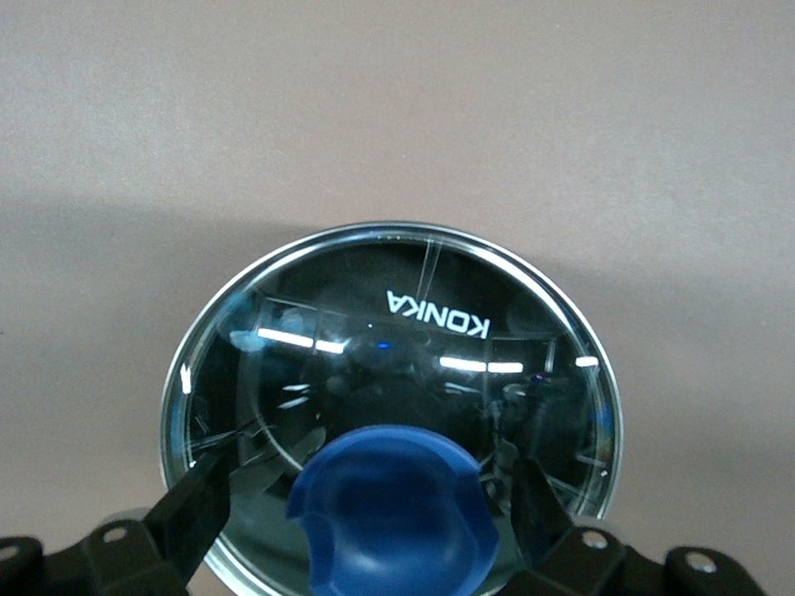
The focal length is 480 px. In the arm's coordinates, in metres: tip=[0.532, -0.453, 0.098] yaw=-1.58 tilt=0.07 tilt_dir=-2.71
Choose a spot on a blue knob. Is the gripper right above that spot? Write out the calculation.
Blue knob: at (394, 509)
Where the gripper would land: (371, 485)
Gap right in the image ≈ 0.007 m
Gap up in the image ≈ 0.009 m (measured in the arm's xy plane; from this camera angle, the point appears below the landing spot)
Image right, in the arm's axes = (cos(yaw), sin(yaw)) = (cos(-1.58), sin(-1.58)) = (-0.009, -1.000)
Image up, in the arm's axes = (-sin(yaw), cos(yaw)) = (1.000, -0.009)
Move = gap right × image right + gap up × image up = 0.007 × (-0.009, -1.000) + 0.009 × (1.000, -0.009) = (0.009, -0.007) m
Goal = tip + move = (0.532, -0.453) + (0.009, -0.007) = (0.541, -0.460) m
Length of the move = √(0.009² + (-0.007)²) = 0.011 m
Lined up (within 0.02 m)? 0.011 < 0.02, so yes
